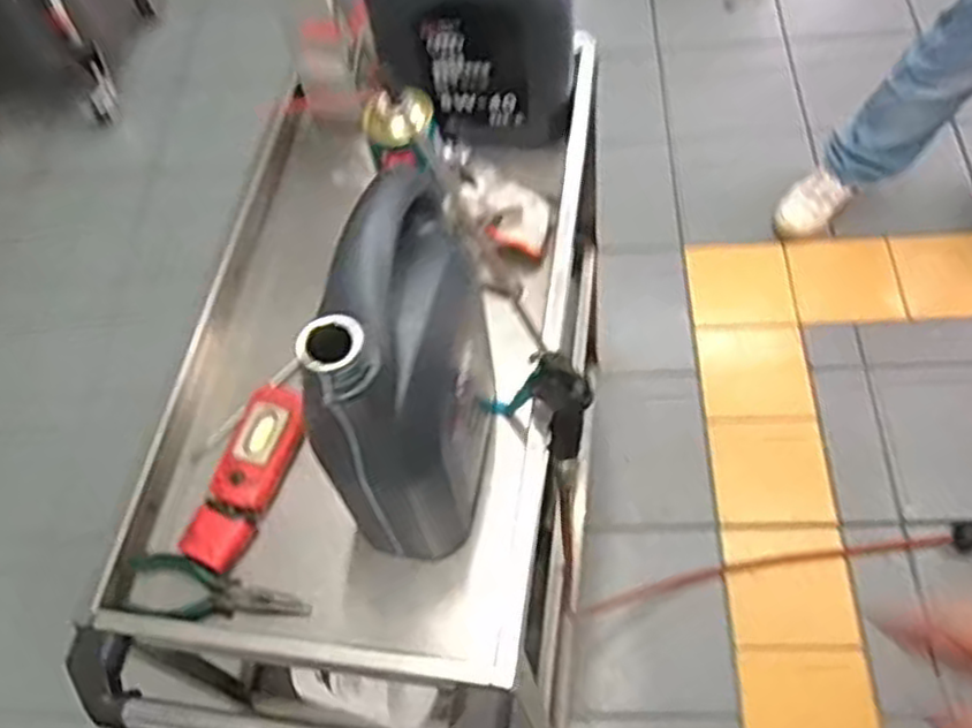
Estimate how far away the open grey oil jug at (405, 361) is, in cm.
64.6
